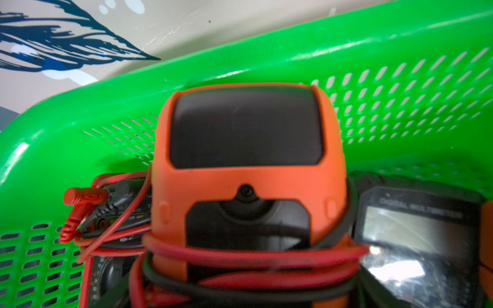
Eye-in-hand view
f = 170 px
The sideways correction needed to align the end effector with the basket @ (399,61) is 7.0 centimeters to the right.
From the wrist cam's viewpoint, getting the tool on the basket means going up.
